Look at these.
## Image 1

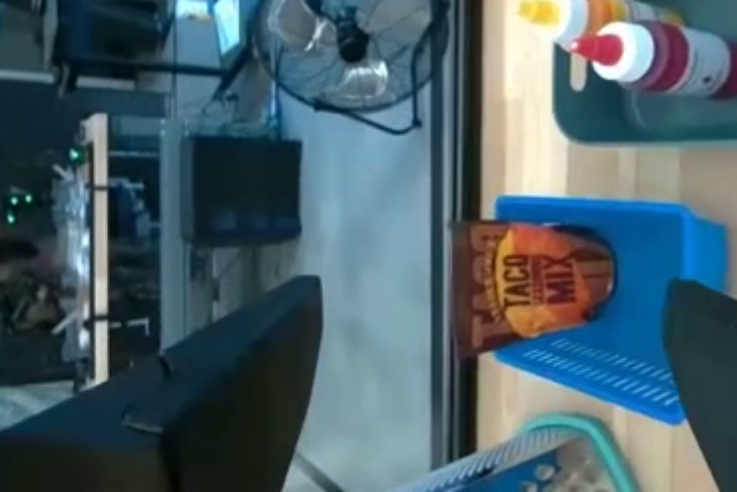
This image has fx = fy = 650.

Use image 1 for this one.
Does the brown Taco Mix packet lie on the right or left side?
right
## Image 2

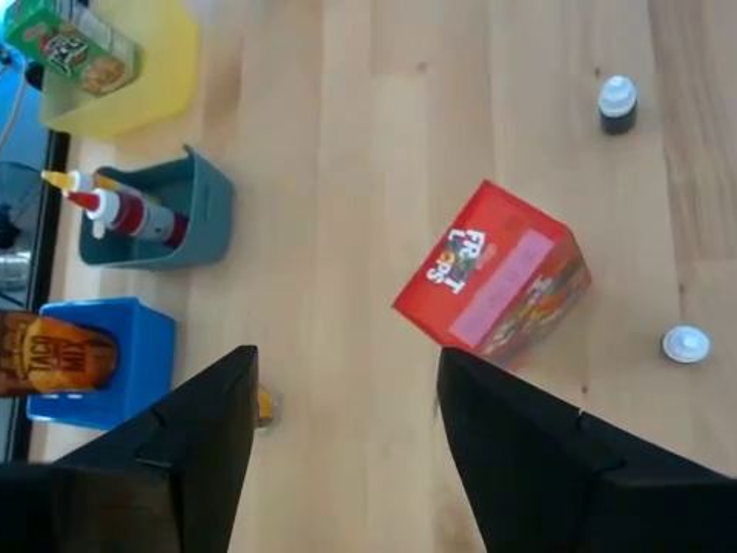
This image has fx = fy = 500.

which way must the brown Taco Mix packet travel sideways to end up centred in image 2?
right
